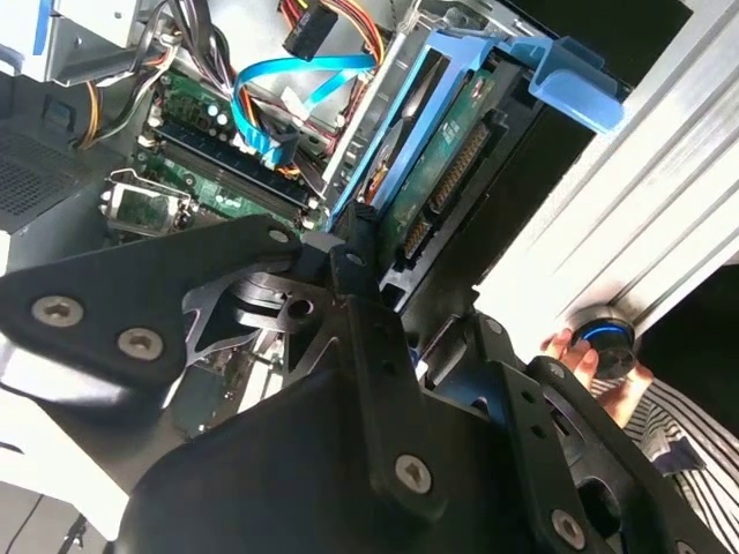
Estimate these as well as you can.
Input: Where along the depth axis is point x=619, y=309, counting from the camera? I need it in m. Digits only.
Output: 0.480
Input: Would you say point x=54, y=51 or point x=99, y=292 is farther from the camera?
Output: point x=54, y=51
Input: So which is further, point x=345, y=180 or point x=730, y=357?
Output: point x=730, y=357
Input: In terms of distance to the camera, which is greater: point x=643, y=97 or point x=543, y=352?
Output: point x=543, y=352
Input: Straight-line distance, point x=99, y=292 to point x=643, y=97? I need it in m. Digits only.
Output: 0.430
